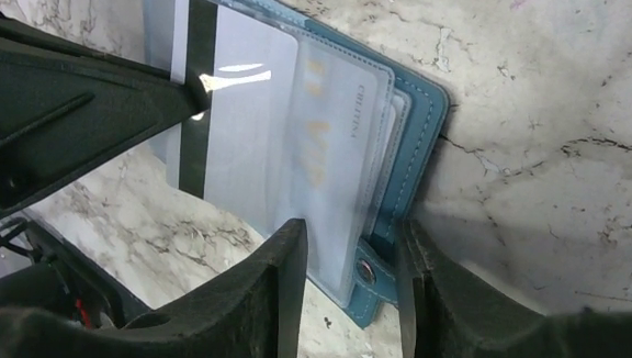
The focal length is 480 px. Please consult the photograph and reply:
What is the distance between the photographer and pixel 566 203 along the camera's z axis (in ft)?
0.38

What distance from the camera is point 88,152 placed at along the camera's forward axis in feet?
0.64

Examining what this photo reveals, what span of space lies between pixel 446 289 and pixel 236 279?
4.1cm

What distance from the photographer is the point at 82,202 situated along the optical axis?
15.68 inches

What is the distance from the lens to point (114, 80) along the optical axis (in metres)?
0.18

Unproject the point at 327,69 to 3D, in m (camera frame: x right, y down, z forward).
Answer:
(0.004, -0.035, 0.152)

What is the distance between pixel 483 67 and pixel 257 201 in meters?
0.11

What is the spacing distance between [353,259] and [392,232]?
20 mm

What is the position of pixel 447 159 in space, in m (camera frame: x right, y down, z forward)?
(0.039, -0.006, 0.138)

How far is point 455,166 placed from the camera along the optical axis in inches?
5.37

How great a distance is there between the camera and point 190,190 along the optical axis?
0.22m

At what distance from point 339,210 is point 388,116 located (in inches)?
1.63

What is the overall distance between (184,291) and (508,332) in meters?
0.28

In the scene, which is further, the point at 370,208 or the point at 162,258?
the point at 162,258

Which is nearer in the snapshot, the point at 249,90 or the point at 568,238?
the point at 568,238

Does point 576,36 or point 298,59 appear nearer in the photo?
point 576,36

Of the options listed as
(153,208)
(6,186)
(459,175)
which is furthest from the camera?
(153,208)

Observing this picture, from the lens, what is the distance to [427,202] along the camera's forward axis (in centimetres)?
14.9

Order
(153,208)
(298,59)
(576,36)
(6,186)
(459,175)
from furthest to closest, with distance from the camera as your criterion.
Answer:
(153,208), (6,186), (298,59), (459,175), (576,36)

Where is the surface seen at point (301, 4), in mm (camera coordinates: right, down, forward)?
(-5, -58, 159)

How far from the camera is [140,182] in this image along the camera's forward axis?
11.95 inches

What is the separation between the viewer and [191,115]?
19.5cm

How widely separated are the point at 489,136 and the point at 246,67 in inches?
3.62
